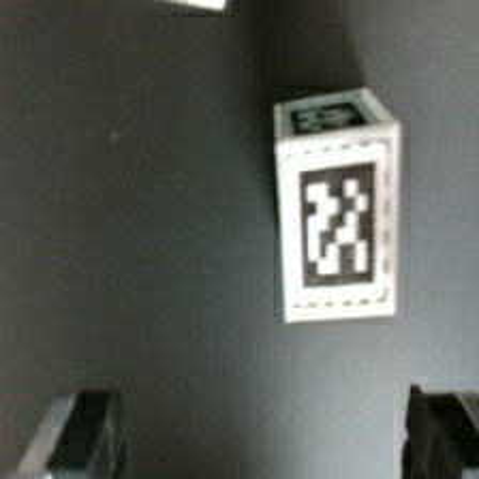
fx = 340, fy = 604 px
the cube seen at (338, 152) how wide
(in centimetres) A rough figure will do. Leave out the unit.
3

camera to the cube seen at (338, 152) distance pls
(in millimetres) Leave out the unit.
88

